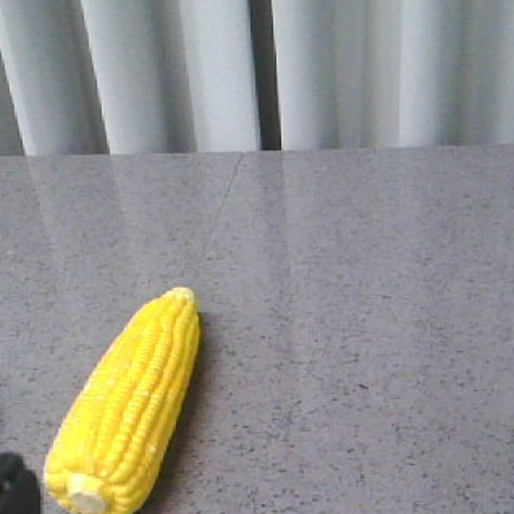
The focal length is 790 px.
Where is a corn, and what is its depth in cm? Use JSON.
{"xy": [105, 455], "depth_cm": 35.8}
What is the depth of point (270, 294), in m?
0.544
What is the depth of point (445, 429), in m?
0.418
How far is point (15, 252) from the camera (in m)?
0.625
